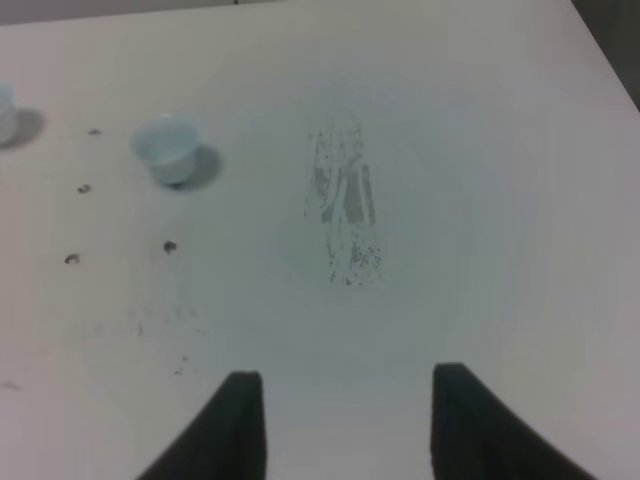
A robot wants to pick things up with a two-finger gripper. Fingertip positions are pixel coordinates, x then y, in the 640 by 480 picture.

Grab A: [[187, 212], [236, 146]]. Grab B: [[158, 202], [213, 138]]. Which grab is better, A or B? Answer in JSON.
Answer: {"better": "B", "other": "slips"}

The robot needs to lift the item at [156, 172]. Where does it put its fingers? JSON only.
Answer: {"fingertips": [[126, 176], [218, 152]]}

